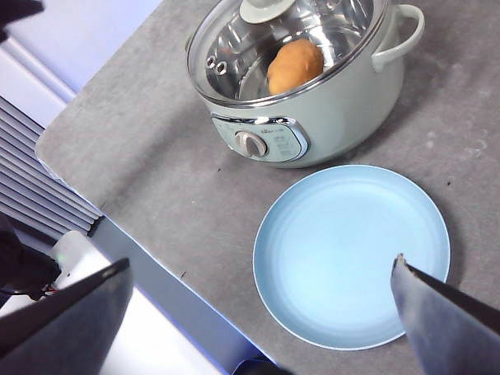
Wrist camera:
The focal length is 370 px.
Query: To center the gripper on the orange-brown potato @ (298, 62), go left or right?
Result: right
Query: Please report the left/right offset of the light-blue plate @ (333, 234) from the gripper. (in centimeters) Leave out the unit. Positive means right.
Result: +7.9
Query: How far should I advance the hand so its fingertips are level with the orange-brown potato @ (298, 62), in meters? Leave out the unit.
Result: 0.340
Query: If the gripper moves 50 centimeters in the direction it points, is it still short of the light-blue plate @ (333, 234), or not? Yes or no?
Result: No
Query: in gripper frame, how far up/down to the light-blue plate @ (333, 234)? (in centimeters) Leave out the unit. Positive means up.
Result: -11.8
